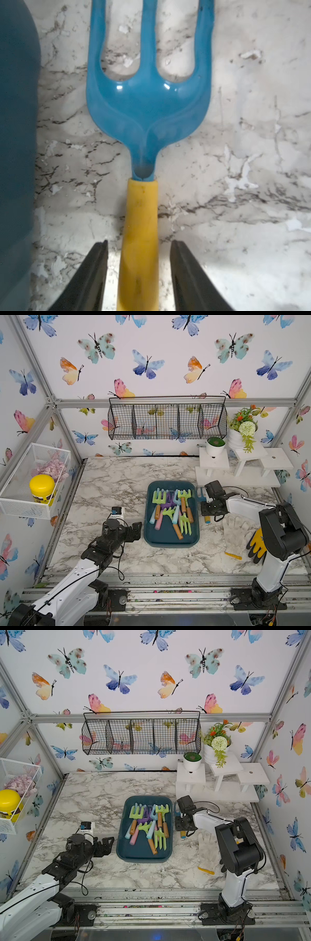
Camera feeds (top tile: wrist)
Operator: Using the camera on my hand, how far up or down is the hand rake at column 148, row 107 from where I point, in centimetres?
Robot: Up 7 centimetres.
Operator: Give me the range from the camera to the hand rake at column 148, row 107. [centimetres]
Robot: About 10 centimetres.
